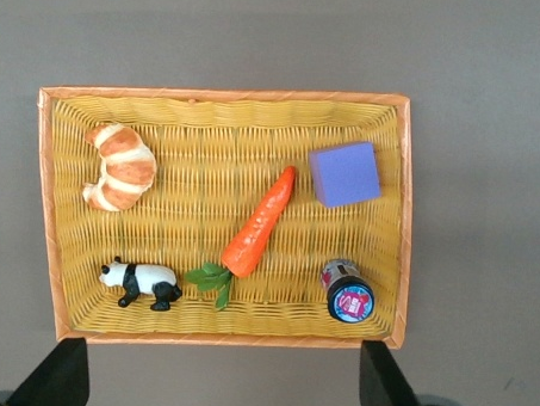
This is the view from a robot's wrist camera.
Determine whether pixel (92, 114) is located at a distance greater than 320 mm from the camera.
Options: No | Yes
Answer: Yes
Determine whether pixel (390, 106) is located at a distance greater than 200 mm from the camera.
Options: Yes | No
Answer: Yes
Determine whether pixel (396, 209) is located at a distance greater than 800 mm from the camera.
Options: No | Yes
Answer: No
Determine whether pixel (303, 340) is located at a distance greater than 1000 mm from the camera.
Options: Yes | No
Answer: No
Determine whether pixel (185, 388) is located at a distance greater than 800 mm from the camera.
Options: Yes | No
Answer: No
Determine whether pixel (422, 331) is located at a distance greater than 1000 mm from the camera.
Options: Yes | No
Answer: No
